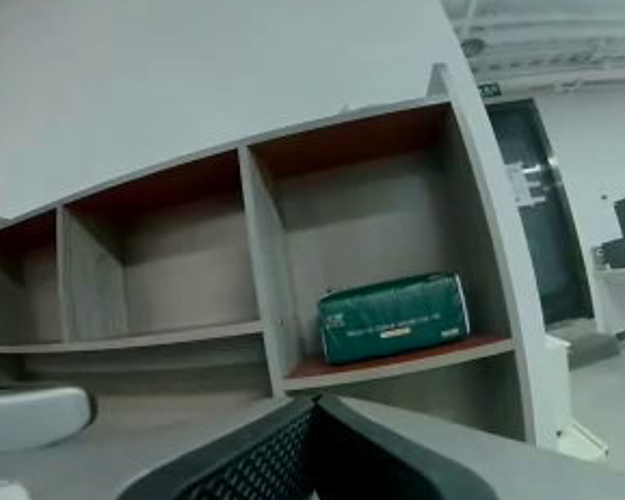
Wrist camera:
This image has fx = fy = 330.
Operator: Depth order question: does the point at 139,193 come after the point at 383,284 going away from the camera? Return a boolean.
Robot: True
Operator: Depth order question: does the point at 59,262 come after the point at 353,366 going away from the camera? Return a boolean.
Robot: True
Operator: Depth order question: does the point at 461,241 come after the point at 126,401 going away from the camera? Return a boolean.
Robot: False
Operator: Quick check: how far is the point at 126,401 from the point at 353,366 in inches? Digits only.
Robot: 16.5
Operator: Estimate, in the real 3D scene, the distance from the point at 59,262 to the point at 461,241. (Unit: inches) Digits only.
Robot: 22.7
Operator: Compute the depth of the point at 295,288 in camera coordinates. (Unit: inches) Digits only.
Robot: 18.4
